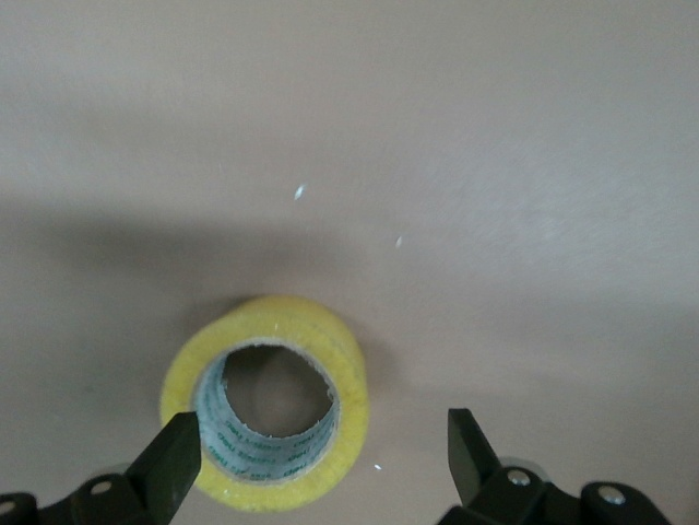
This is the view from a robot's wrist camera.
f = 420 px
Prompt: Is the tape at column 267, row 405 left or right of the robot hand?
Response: left

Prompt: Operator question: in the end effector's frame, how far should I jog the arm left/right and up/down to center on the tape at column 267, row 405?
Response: 41 mm to the left; 39 mm down

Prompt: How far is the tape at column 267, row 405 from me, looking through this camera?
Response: 262 mm

